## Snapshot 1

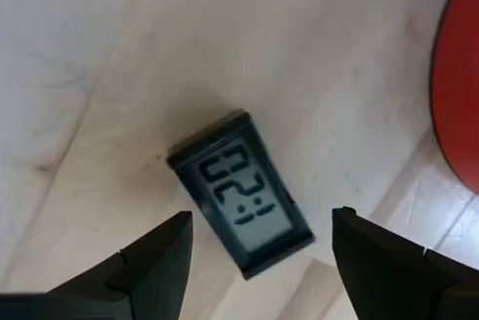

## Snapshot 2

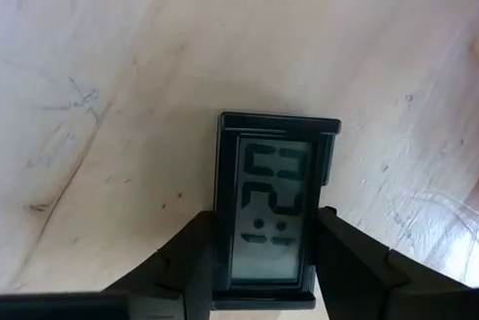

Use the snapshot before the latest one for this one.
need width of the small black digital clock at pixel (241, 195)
Somewhere near 34 millimeters.

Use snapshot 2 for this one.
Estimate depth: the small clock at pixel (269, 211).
Looks like 98 millimeters.

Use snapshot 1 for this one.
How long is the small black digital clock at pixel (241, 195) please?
65 millimeters.

